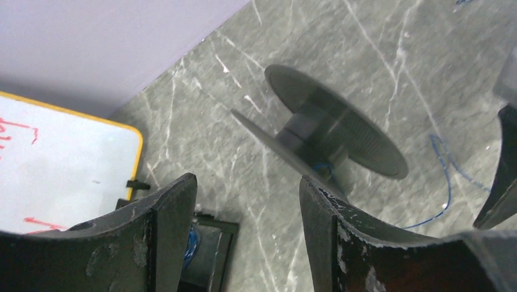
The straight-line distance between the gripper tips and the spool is 17.0 centimeters.
